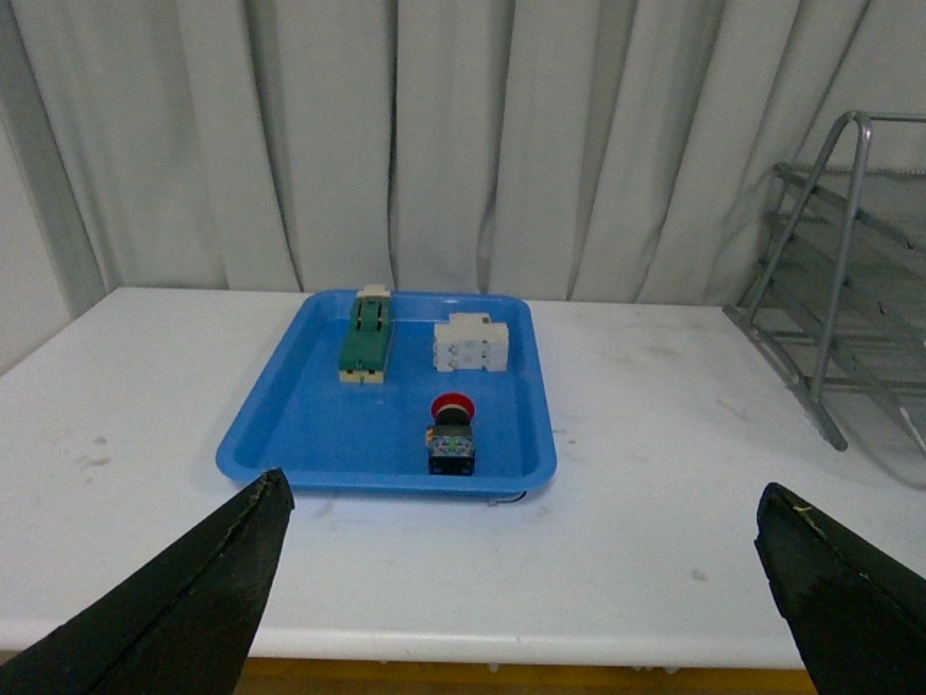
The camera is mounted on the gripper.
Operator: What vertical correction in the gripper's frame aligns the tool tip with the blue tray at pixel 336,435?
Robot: down by 24.5 cm
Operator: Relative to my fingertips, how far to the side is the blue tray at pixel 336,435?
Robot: left by 11.9 cm
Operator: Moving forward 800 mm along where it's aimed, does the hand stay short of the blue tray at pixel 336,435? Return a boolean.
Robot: false
